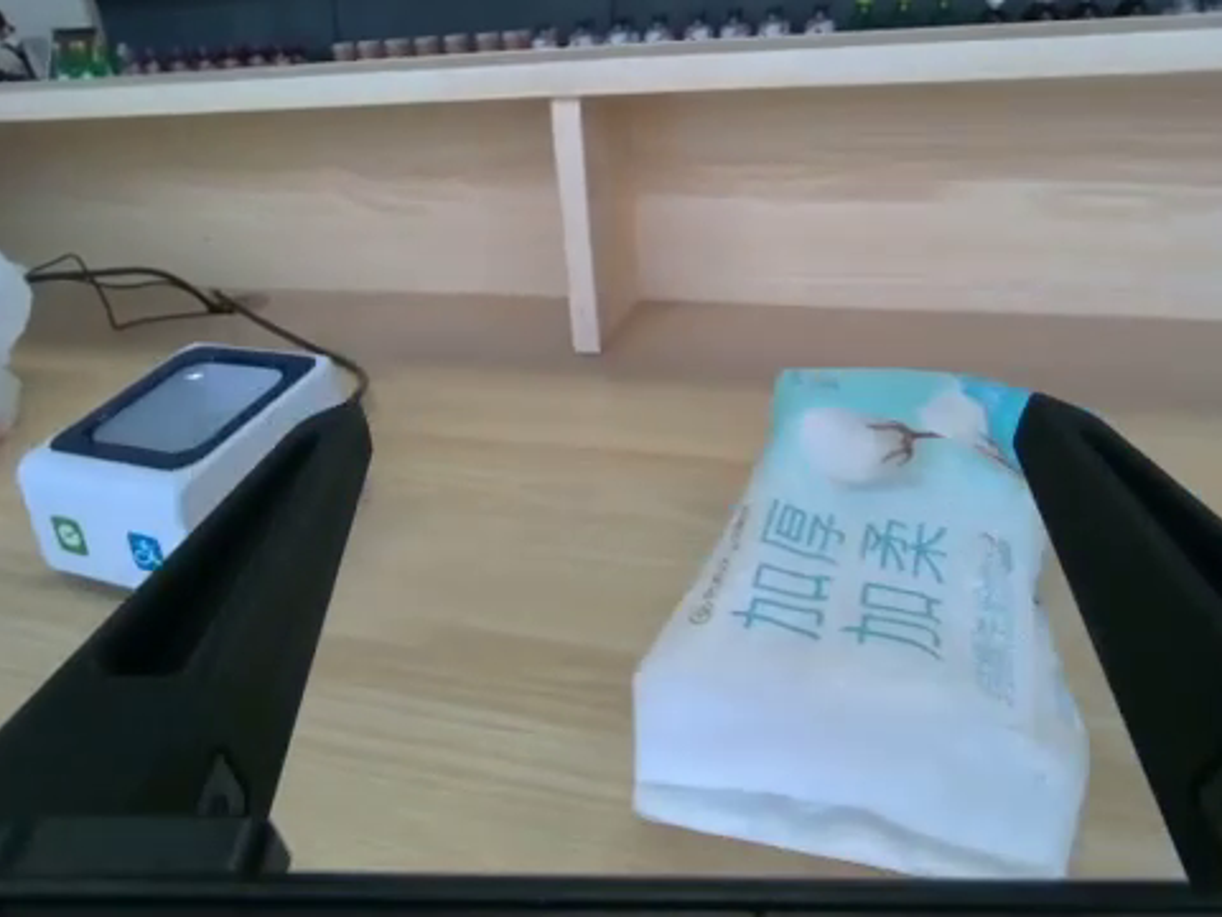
Hey, how wide's the tissue pack at x=859, y=724 in cm?
Answer: About 9.9 centimetres.
How far away from the viewer does the tissue pack at x=859, y=724 sit in cm?
Answer: About 19.5 centimetres.
